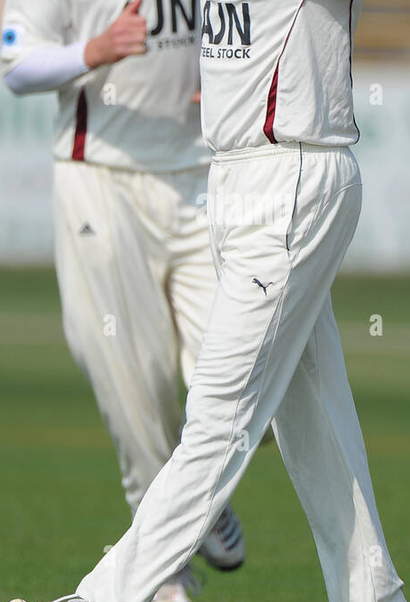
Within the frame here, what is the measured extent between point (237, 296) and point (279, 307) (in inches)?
4.8

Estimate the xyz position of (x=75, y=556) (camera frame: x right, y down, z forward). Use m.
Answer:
(-0.54, 1.07, 9.12)

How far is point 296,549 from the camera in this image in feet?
31.9

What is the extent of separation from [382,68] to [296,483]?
53.9 ft

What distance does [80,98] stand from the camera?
8151mm

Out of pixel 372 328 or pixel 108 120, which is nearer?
pixel 108 120

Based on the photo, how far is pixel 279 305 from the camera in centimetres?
594

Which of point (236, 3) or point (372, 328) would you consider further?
point (372, 328)

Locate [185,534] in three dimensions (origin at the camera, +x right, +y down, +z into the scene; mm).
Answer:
(-52, 638, 5920)

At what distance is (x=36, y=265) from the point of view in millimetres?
21203

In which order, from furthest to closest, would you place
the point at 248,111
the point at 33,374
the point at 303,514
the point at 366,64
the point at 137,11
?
the point at 366,64, the point at 33,374, the point at 303,514, the point at 137,11, the point at 248,111

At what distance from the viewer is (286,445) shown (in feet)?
20.6

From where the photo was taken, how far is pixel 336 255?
604 cm

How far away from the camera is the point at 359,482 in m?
6.26

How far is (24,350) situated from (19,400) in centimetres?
241

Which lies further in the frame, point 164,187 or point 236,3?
point 164,187

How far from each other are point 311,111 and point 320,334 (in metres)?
0.70

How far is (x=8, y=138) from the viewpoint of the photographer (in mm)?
20227

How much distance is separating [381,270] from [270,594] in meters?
12.3

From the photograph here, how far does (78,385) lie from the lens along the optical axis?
50.8 ft

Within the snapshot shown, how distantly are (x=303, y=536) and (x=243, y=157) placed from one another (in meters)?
4.38

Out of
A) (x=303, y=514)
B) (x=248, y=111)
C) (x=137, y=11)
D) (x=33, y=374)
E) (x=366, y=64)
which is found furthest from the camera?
(x=366, y=64)

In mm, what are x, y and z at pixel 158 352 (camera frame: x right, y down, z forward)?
(-176, 196, 8183)
